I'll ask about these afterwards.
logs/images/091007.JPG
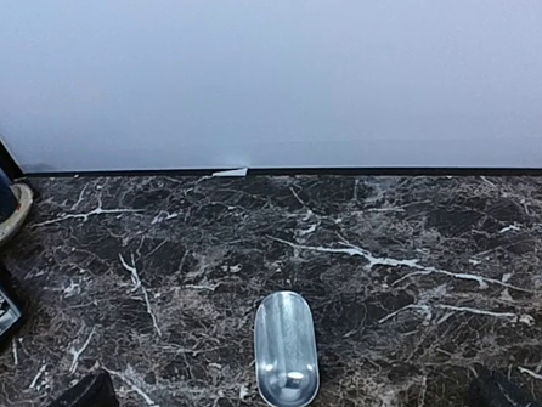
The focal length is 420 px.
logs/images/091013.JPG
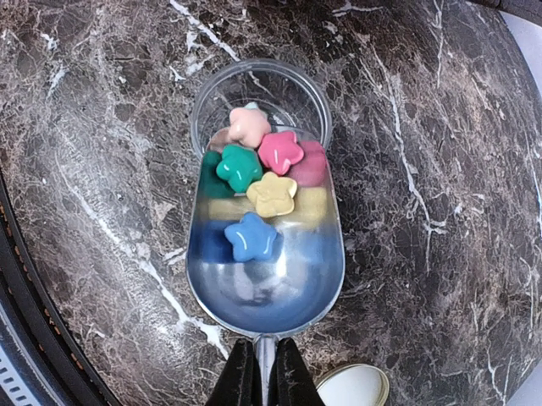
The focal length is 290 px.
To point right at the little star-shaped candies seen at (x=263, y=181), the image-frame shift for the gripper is up.
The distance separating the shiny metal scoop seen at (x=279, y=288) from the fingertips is 1 inch.
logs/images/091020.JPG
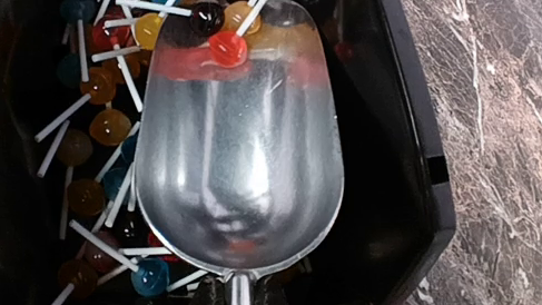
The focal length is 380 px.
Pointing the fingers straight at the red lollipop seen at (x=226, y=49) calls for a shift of 0 inches left and 2 inches up.
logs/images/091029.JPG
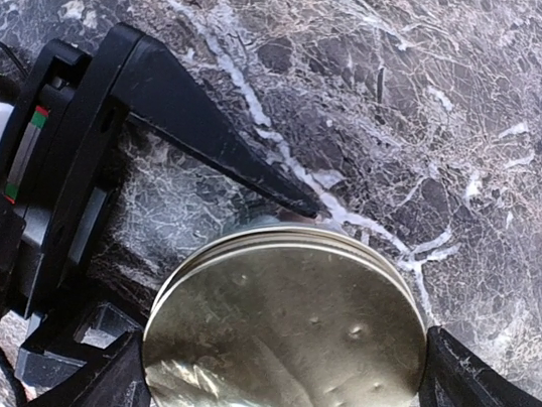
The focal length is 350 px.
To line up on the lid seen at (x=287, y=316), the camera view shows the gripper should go up.
